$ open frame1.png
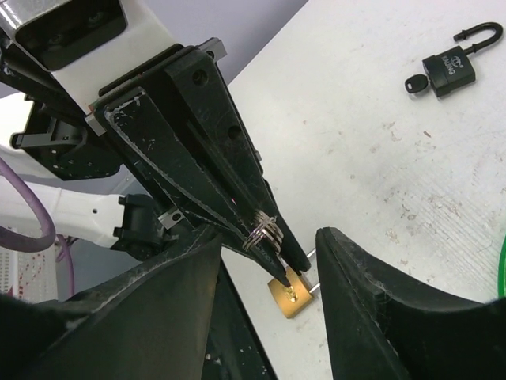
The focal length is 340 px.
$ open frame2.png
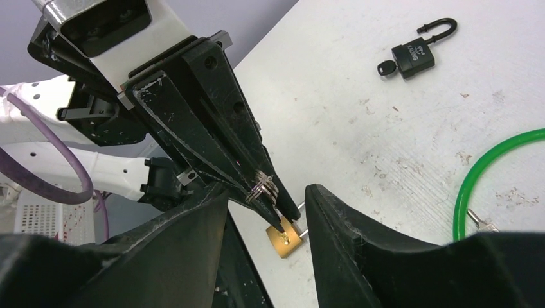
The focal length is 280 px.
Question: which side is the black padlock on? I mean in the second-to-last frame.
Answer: right

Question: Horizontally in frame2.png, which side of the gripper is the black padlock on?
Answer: right

